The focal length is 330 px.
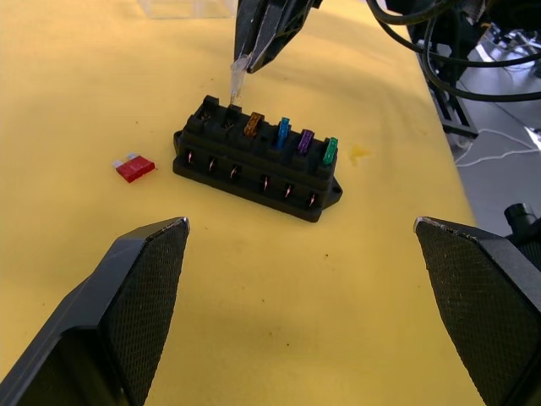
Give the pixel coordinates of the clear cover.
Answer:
[185,8]

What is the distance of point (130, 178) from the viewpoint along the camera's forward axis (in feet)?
0.645

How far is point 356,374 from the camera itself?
0.151 m

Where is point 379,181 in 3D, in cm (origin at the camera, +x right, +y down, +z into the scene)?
(8.1, -1.2, 24.1)

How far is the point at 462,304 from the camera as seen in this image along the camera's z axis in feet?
0.258

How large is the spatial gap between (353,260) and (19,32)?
321 mm

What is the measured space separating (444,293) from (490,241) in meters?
0.021

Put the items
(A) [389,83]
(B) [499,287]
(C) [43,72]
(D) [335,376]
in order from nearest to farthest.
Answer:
(B) [499,287]
(D) [335,376]
(C) [43,72]
(A) [389,83]

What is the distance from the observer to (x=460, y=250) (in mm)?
80

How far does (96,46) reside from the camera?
286 mm

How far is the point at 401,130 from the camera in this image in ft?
0.948

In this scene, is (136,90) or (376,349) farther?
(136,90)

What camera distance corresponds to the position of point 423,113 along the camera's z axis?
316 millimetres

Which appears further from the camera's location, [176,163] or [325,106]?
[325,106]

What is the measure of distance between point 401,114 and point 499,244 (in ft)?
0.854

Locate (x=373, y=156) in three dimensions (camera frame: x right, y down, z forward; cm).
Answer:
(8.2, -3.2, 25.7)

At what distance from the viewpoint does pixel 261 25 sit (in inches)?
6.29
